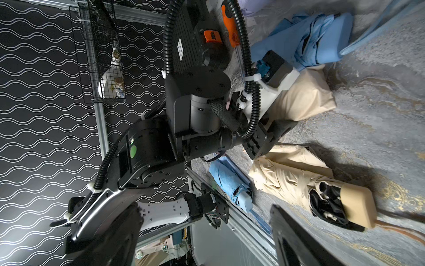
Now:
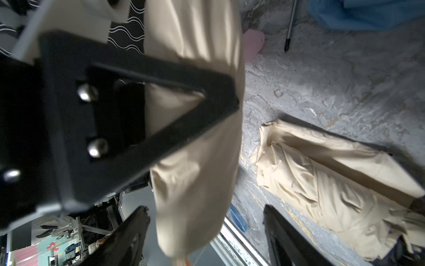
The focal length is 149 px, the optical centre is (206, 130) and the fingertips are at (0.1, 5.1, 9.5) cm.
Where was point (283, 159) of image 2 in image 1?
[258, 167]
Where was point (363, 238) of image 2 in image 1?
[303, 200]
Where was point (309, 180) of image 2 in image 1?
[272, 175]
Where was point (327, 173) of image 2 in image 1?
[281, 167]
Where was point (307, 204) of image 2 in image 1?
[277, 190]
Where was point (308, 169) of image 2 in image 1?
[270, 169]
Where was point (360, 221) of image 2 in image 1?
[298, 190]
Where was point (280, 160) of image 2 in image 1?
[256, 168]
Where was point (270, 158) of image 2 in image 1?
[253, 168]
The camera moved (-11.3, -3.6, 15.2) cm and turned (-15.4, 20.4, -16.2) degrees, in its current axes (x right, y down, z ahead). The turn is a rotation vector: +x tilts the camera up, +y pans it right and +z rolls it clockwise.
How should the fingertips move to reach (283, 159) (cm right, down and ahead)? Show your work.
Same point in image 1: (258, 167)
Lens distortion: small
Corrected for the turn = (258, 167) rotated by (15.4, -20.4, 16.2) degrees = (197, 130)
Disparity in x = 197 - 283 = -86 px
Pixels from centre = 197 - 206 = -9 px
Depth = (focal length × move right - pixels from centre × move ahead) / disparity = (149 × (-11.3) - (-9) × 15.2) / (-86) = (-1683.7 - (-136.8)) / (-86) = -1546.9 / (-86) = 18.0 cm
Right of the camera ≈ 9.4 cm
Down from the camera ≈ 3.2 cm
From the fingertips = (right, down, depth) - fingertips = (9.4, 3.2, 18.0) - (0.1, 5.1, 9.5) = (9.3, -1.9, 8.5) cm
Would closing now pinch that exact spot? no
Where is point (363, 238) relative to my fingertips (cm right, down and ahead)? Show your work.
Same point in image 1: (303, 200)
Lens distortion: small
Corrected for the turn = (303, 200) rotated by (15.4, -20.4, 16.2) degrees = (222, 163)
Disparity in x = 222 - 363 = -141 px
Pixels from centre = 222 - 206 = 16 px
Depth = (focal length × move right - pixels from centre × move ahead) / disparity = (149 × (-11.3) - 16 × 15.2) / (-141) = (-1683.7 - 243.2) / (-141) = -1926.9 / (-141) = 13.7 cm
Right of the camera ≈ 14.6 cm
Down from the camera ≈ 9.3 cm
From the fingertips = (right, down, depth) - fingertips = (14.6, 9.3, 13.7) - (0.1, 5.1, 9.5) = (14.5, 4.2, 4.2) cm
Would closing now pinch that exact spot? no
